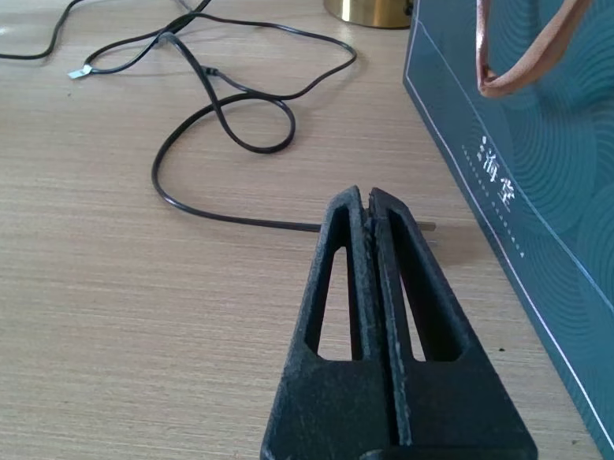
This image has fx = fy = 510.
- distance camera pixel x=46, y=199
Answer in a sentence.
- Pixel x=46, y=199 has a depth from the camera of 329 mm.
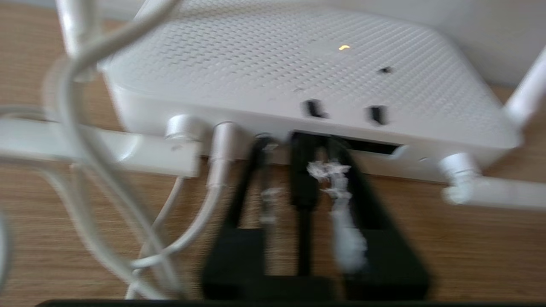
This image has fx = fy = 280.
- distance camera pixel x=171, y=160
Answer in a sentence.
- Pixel x=171, y=160 has a depth from the camera of 105 mm.
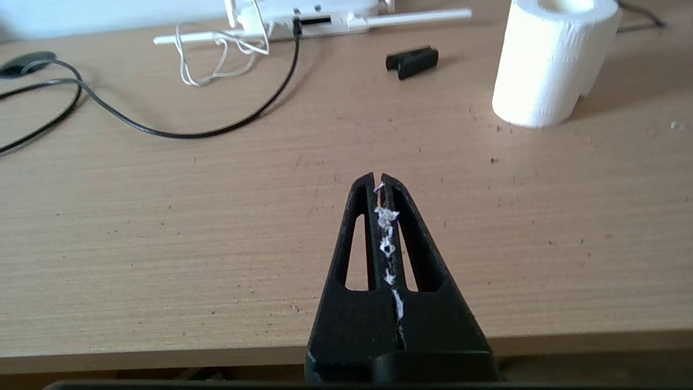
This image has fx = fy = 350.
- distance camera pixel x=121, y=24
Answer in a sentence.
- Pixel x=121, y=24 has a depth from the camera of 643 mm.
